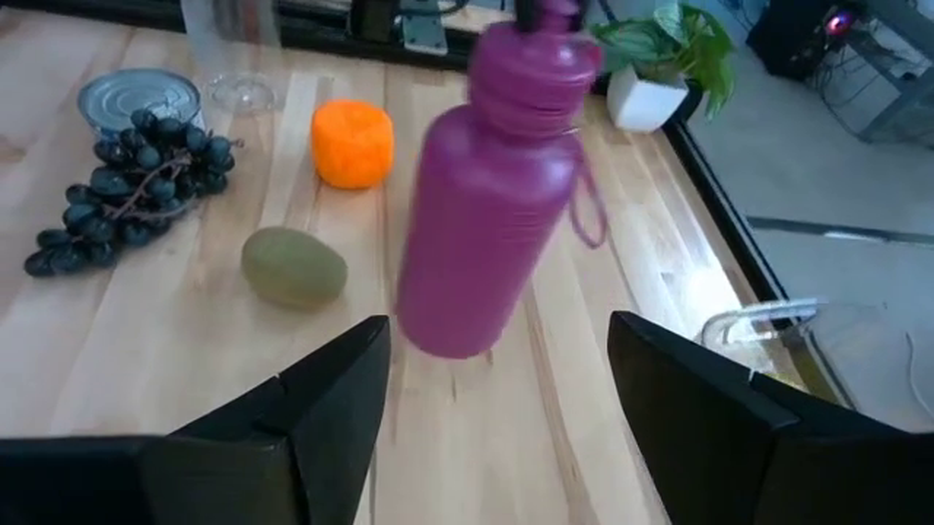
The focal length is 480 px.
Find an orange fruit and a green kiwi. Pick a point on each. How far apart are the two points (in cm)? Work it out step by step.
Orange fruit: at (352, 124), depth ≈ 38.7 cm
Green kiwi: at (294, 269), depth ≈ 31.1 cm
Offset across the image ≈ 11.8 cm
Depth offset = 38.7 − 31.1 = 7.6 cm
Distance = √(offset across the image² + depth offset²) = √(11.8² + 7.6²) = 14.0 cm
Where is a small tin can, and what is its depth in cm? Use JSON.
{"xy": [127, 89], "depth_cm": 38.8}
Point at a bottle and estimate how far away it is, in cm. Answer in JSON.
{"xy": [504, 166], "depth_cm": 19.3}
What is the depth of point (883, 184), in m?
2.397
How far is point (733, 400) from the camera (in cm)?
6.6
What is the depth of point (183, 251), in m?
0.343
